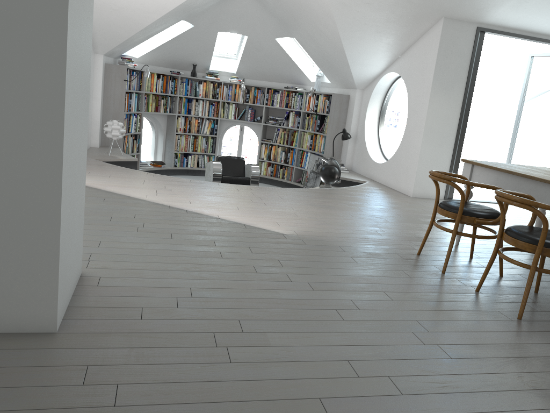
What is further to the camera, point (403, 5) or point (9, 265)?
point (403, 5)

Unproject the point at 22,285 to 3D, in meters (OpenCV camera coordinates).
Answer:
(-1.08, 0.40, 2.03)

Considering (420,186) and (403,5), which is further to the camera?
(420,186)

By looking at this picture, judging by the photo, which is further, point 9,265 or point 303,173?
point 303,173

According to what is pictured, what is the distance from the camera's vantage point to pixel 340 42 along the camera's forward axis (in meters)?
7.03

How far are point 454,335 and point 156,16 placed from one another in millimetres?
5595

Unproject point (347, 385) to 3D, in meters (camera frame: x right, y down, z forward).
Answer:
(0.30, 0.80, 1.98)

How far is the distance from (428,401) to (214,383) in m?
0.87

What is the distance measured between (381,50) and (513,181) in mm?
4027

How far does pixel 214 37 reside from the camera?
9.10 meters

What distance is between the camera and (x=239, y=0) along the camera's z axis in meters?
8.24

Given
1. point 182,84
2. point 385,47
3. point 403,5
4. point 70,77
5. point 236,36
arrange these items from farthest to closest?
point 236,36, point 182,84, point 385,47, point 403,5, point 70,77

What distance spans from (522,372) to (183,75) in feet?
29.4

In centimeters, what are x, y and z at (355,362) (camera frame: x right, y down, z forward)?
(37, 78, 217)

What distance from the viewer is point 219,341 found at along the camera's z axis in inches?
86.8

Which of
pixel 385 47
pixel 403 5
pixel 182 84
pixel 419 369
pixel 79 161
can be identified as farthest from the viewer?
pixel 182 84

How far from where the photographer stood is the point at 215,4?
8027 mm

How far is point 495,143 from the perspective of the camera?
9.76m

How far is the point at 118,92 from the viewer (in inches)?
313

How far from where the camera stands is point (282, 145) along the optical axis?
32.9 ft

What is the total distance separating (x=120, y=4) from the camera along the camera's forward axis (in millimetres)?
6173

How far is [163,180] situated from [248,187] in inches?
41.6

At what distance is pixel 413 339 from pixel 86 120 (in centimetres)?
206
